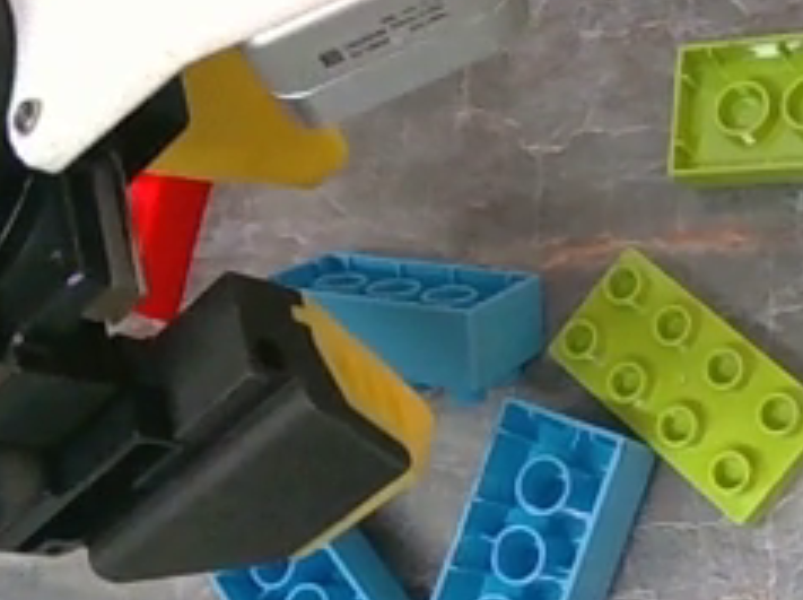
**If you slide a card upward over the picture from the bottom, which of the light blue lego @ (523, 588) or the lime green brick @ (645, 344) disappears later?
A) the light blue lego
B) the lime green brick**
B) the lime green brick

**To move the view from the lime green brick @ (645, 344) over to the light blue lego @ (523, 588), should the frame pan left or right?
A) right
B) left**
B) left

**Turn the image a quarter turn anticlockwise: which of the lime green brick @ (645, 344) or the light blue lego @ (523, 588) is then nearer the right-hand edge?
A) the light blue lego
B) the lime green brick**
A) the light blue lego

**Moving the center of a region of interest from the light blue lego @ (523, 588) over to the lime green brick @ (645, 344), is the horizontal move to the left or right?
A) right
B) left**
A) right

